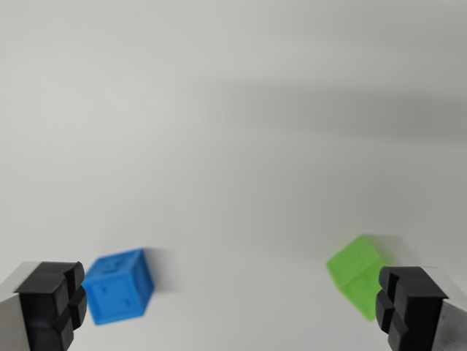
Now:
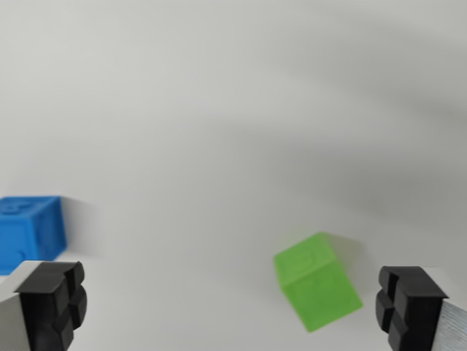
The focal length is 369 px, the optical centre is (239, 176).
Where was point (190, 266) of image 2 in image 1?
[257, 284]
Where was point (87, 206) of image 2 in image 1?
[165, 252]
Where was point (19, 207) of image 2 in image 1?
[115, 264]
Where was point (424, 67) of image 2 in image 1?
[420, 81]
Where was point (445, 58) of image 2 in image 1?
[436, 70]
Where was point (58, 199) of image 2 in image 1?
[142, 251]
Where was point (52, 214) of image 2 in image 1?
[140, 265]
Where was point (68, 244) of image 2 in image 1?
[156, 286]
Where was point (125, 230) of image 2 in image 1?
[198, 265]
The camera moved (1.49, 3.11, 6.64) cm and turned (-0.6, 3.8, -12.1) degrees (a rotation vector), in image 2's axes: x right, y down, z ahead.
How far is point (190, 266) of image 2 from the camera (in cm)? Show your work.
Match in image 1: (257, 284)
Lens distortion: small
Corrected for the turn = (257, 284) rotated by (0.6, -3.8, 12.1) degrees = (210, 279)
Parallax in x = 210 − 190 = 20 px
Pixels from centre = 210 − 239 = -29 px
Depth = (focal length × move right − pixels from centre × move ahead) ÷ parallax = (369 × 1.49 − (-29) × 6.64) ÷ 20 = (549.81 − (-192.56)) ÷ 20 = 742.37 ÷ 20 = 37.1 cm
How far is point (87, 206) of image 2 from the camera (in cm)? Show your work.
Match in image 1: (165, 252)
Lens distortion: small
Corrected for the turn = (165, 252) rotated by (0.6, -3.8, 12.1) degrees = (125, 229)
Parallax in x = 125 − 87 = 38 px
Pixels from centre = 125 − 239 = -114 px
Depth = (focal length × move right − pixels from centre × move ahead) ÷ parallax = (369 × 1.49 − (-114) × 6.64) ÷ 38 = (549.81 − (-756.96)) ÷ 38 = 1306.77 ÷ 38 = 34.4 cm
